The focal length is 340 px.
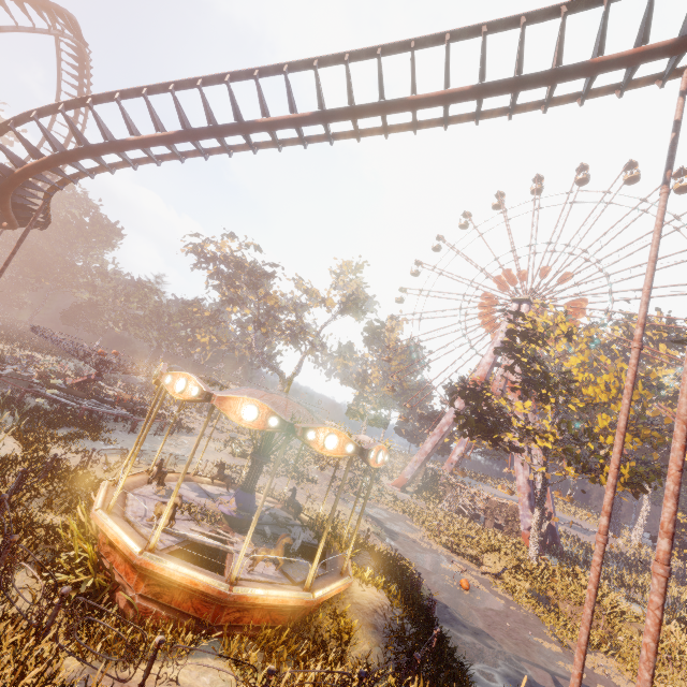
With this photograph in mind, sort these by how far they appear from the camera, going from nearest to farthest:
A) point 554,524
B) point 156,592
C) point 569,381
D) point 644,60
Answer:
point 156,592
point 644,60
point 569,381
point 554,524

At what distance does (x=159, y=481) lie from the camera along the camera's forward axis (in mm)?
11539

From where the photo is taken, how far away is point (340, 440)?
8430 millimetres

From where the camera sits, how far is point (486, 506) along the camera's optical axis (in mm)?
37000

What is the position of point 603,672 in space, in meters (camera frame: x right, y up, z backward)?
(10.79, -13.64, -14.24)

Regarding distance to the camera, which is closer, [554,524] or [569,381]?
[569,381]

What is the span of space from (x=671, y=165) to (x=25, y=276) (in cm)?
10741

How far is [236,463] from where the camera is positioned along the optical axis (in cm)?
2305

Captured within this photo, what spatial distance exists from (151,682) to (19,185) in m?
15.8

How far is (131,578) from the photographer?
759 cm

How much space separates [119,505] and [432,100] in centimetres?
1386

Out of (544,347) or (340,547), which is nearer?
(340,547)

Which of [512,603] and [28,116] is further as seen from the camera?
[512,603]

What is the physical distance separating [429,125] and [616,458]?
1042cm

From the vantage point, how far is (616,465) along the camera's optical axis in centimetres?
680

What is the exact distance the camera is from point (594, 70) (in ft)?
27.7

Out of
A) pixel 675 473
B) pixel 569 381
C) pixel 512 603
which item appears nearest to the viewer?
pixel 675 473

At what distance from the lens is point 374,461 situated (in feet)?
30.9

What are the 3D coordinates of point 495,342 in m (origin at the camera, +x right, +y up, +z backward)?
(18.83, 0.07, -42.59)

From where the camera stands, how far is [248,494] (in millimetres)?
10875

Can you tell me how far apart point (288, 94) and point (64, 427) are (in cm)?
1983

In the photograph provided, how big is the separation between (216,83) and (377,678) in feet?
52.4

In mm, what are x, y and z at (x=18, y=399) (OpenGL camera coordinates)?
(-17946, -3115, -18984)
